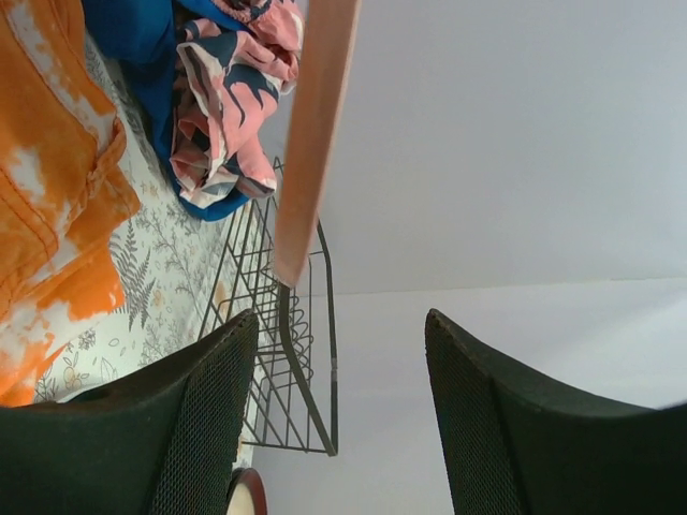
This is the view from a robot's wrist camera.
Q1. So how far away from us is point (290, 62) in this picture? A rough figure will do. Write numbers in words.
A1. Four hundred fifty millimetres.

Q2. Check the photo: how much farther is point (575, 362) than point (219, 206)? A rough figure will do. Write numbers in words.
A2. Two hundred ninety millimetres.

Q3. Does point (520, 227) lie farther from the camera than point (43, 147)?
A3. Yes.

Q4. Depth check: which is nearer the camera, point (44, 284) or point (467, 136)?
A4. Point (44, 284).

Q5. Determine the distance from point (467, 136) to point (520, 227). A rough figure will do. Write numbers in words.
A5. Two hundred twenty-nine millimetres.

